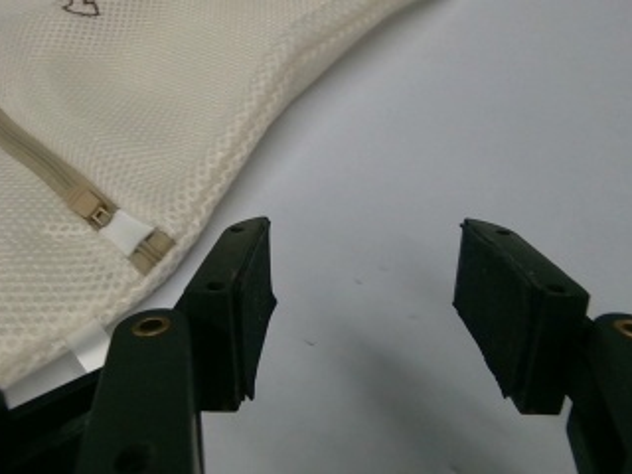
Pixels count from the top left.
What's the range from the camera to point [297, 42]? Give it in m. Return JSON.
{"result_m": 0.201}
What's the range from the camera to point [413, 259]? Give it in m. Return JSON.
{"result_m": 0.154}
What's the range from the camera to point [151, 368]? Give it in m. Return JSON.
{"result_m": 0.061}
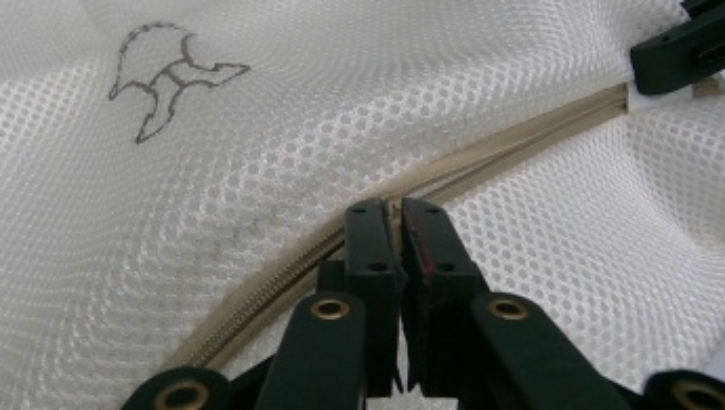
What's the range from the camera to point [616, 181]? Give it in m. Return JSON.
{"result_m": 0.179}
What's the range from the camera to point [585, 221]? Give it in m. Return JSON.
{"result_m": 0.163}
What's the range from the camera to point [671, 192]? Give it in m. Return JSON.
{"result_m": 0.185}
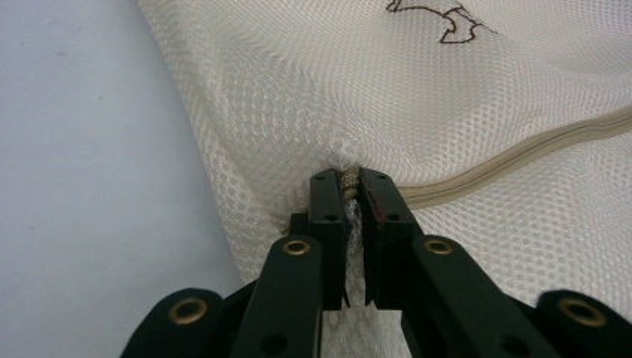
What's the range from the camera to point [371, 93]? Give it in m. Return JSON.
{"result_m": 0.182}
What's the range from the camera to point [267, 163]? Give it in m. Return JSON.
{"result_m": 0.116}
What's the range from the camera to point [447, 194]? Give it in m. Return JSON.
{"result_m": 0.152}
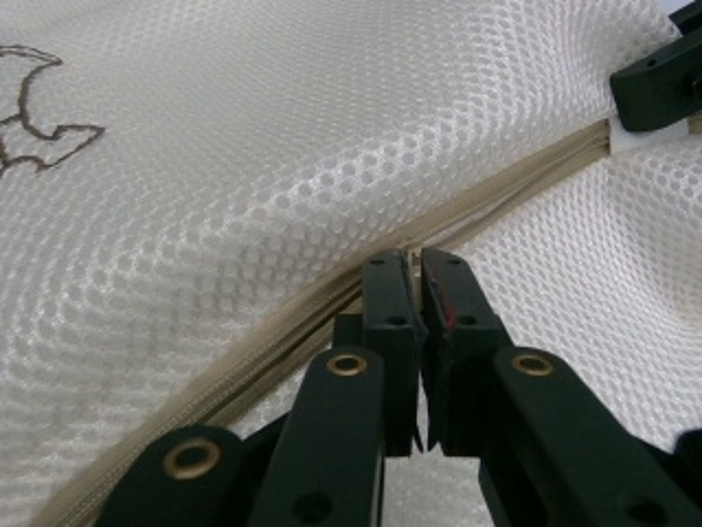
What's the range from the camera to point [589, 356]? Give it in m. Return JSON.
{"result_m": 0.128}
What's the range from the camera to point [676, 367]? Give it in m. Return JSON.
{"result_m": 0.139}
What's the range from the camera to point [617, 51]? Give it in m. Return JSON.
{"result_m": 0.165}
